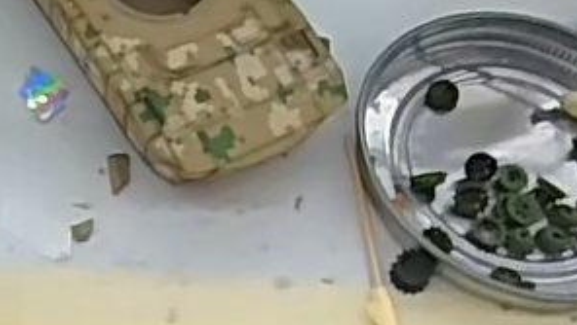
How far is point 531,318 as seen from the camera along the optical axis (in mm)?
253

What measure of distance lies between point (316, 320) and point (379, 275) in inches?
0.73

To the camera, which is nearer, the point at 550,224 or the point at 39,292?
the point at 39,292

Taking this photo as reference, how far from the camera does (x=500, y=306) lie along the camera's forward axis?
0.831 feet

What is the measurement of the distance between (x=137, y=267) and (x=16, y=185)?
3.5 cm

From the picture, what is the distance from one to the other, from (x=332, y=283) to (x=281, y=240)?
0.015 meters

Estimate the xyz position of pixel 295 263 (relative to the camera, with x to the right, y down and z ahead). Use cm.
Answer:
(0.1, 2.3, 25.0)

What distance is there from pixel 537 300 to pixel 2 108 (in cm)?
13.3

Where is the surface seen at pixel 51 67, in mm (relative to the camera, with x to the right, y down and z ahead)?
(-59, -24, 270)

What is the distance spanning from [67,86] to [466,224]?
101 millimetres

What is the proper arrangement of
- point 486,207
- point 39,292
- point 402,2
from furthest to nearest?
1. point 402,2
2. point 486,207
3. point 39,292

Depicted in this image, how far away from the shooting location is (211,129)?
24.0cm

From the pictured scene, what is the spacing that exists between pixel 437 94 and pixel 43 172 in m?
0.101

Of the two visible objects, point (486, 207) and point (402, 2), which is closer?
point (486, 207)

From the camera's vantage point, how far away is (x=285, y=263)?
9.84 inches

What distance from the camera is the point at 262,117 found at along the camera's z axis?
0.245m

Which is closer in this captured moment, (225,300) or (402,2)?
(225,300)

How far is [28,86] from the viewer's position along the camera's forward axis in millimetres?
264

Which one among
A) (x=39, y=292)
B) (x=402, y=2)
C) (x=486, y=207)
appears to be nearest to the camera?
(x=39, y=292)

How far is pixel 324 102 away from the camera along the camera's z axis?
251 millimetres

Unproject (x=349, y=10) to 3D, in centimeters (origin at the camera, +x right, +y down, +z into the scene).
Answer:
(1.6, -4.1, 29.5)

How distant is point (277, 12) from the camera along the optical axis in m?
0.258

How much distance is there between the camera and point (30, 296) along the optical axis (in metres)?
0.235
